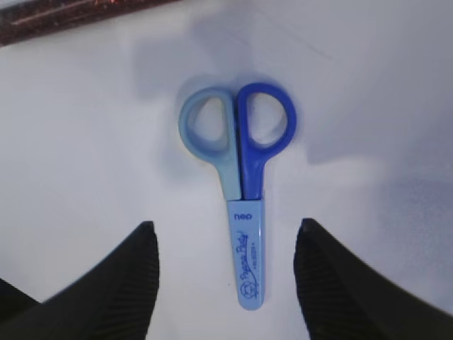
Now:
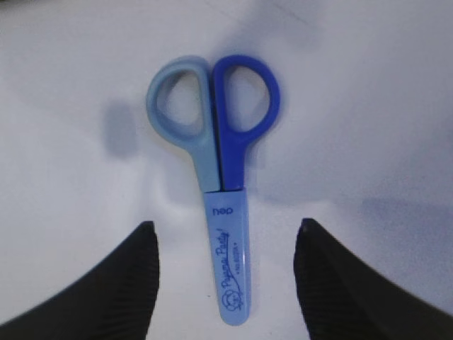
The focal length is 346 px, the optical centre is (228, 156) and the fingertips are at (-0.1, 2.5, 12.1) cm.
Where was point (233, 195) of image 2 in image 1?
[252, 203]
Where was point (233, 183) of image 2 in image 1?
[252, 193]
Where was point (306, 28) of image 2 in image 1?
[317, 53]
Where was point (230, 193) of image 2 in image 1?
[250, 201]
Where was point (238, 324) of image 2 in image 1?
[254, 309]
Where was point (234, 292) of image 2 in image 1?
[251, 284]
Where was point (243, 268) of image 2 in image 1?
[260, 264]
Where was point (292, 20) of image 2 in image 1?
[305, 46]
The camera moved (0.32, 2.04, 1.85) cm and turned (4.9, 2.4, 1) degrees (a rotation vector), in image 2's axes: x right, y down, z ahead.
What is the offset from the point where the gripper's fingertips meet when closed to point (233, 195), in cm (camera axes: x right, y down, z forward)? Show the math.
In image 1: (252, 203)
Lens distortion: small
Without the rotation = (252, 203) rotated by (-4.9, -2.4, -1) degrees = (239, 233)
Parallax in y = 233 - 195 = 38 px
Pixels from centre = 233 - 156 = 77 px
Depth = (focal length · move down - pixels from centre · move ahead) / parallax = (346 · 2.04 - 77 · 1.85) / 38 = (705.84 - 142.45) / 38 = 563.39 / 38 = 14.8 cm
Right of the camera = (x - centre x) · depth / focal length = (233 - 228) · 14.8 / 346 = 0.2 cm
Down from the camera = (y - centre y) · depth / focal length = (195 - 156) · 14.8 / 346 = 1.7 cm
Offset = (right, down, depth) - fingertips = (0.2, 1.7, 14.8) - (-0.1, 2.5, 12.1) = (0.3, -0.8, 2.7) cm
Between the fingers? no
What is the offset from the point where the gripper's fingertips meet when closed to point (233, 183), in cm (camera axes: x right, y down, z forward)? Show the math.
In image 1: (252, 193)
Lens distortion: small
Without the rotation = (252, 193) rotated by (-4.9, -2.4, -1) degrees = (239, 223)
Parallax in y = 223 - 183 = 40 px
Pixels from centre = 223 - 156 = 67 px
Depth = (focal length · move down - pixels from centre · move ahead) / parallax = (346 · 2.04 - 67 · 1.85) / 40 = (705.84 - 123.95) / 40 = 581.89 / 40 = 14.5 cm
Right of the camera = (x - centre x) · depth / focal length = (233 - 228) · 14.5 / 346 = 0.2 cm
Down from the camera = (y - centre y) · depth / focal length = (183 - 156) · 14.5 / 346 = 1.1 cm
Offset = (right, down, depth) - fingertips = (0.2, 1.1, 14.5) - (-0.1, 2.5, 12.1) = (0.3, -1.4, 2.4) cm
Between the fingers? no
